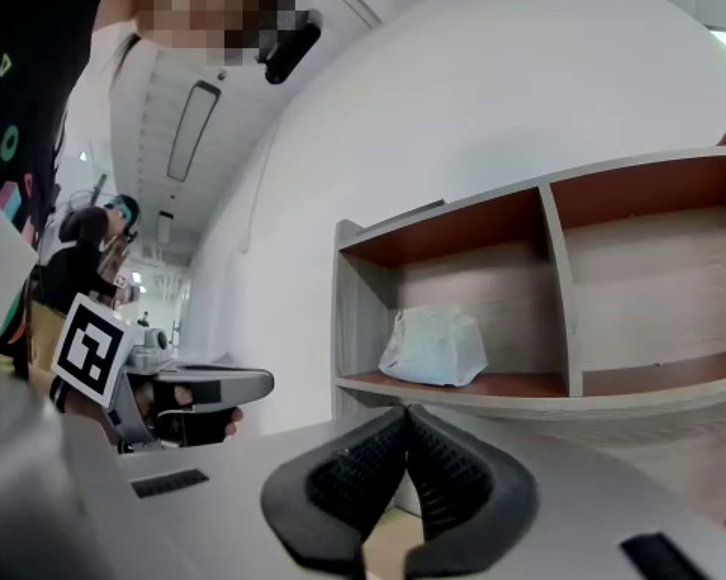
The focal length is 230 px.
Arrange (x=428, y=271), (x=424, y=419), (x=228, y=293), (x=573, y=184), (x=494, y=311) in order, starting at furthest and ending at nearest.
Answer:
(x=228, y=293)
(x=428, y=271)
(x=494, y=311)
(x=573, y=184)
(x=424, y=419)

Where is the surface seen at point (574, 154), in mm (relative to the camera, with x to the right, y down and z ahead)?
(334, -227, 239)

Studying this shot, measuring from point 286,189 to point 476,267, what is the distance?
3.116 ft

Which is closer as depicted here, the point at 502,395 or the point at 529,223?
the point at 502,395

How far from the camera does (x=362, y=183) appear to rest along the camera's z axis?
23.60 inches

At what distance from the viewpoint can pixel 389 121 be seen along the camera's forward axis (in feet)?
1.886

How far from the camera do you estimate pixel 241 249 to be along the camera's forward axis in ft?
4.441

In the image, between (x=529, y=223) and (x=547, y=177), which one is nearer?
(x=547, y=177)

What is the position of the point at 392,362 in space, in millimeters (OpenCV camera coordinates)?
(39, 100, 305)

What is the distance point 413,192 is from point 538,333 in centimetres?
37.3

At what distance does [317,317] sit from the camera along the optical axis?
2.165 feet

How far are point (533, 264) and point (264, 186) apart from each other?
144.4 centimetres

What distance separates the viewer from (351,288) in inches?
15.74

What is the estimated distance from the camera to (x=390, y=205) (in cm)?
50.7

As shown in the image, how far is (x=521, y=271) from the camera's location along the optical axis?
0.293 m

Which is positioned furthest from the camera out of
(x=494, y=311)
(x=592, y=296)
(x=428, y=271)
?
(x=428, y=271)

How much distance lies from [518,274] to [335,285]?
0.966ft

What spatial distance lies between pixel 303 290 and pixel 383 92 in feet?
2.365

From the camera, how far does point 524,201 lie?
0.671 feet

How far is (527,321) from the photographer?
276 millimetres

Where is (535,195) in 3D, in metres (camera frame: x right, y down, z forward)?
(0.183, -0.105, 0.191)

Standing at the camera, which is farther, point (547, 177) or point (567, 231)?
point (567, 231)

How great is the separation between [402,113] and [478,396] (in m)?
0.698
